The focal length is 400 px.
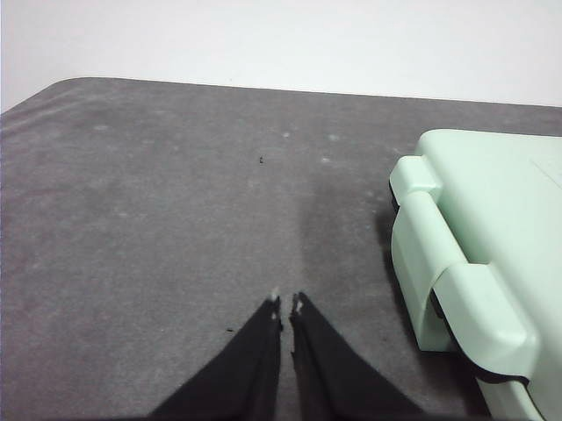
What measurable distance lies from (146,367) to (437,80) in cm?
65.5

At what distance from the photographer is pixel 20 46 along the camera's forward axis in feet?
2.159

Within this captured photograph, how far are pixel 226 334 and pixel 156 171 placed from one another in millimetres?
234

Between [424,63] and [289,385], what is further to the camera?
[424,63]

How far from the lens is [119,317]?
0.260 metres

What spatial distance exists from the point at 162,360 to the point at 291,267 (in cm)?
11.6

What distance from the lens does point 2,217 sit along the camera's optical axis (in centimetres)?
34.3

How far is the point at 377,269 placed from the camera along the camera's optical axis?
314 millimetres

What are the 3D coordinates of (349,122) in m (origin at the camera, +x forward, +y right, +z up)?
(0.583, 0.090, 0.130)

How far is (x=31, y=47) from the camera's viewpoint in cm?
66.0

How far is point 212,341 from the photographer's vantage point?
24.9cm

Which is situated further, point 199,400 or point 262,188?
point 262,188

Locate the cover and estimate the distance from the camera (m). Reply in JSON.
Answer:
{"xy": [479, 246], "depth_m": 0.216}

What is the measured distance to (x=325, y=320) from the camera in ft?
0.332

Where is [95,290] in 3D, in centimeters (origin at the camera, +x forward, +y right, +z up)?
(27.9, -13.4, -5.6)

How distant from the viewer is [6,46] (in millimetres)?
657

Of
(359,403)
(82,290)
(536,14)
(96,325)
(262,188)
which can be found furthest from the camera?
(536,14)

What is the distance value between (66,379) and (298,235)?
0.195 m
